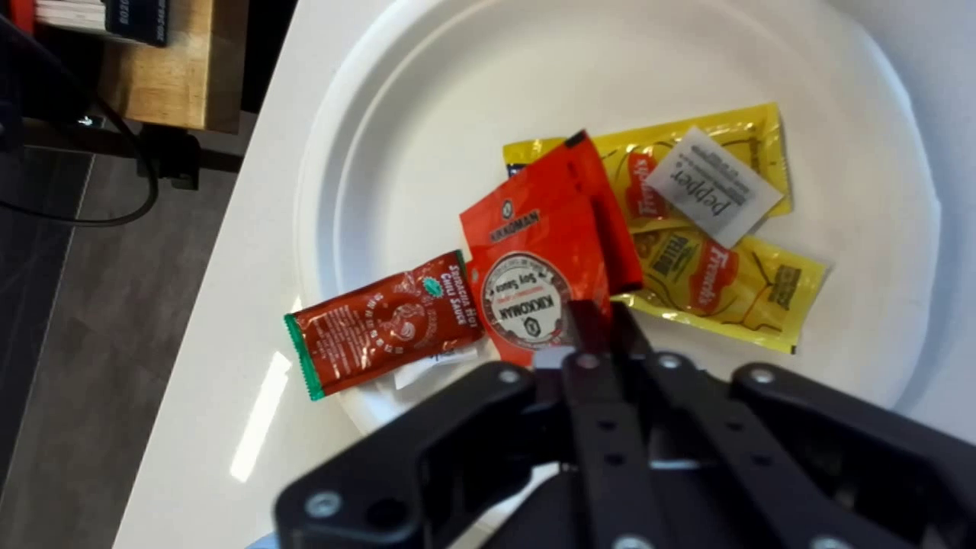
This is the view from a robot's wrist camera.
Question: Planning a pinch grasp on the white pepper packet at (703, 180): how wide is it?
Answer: Approximately 2.4 centimetres

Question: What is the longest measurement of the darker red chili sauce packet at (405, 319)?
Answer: Approximately 7.5 centimetres

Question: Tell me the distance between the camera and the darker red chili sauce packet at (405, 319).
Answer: Approximately 22.4 centimetres

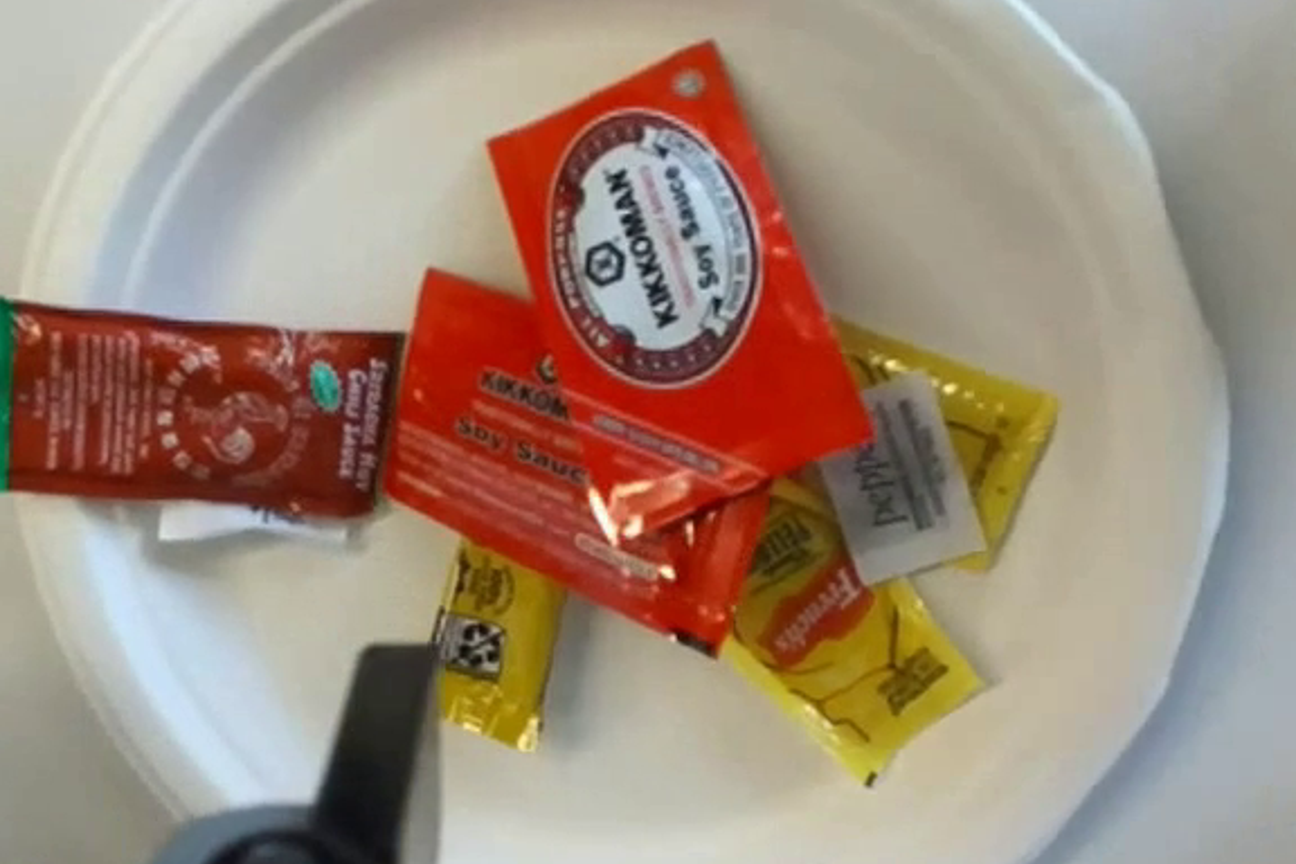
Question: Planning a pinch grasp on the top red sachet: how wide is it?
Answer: Approximately 4.6 centimetres

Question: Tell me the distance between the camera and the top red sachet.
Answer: Approximately 28.3 centimetres

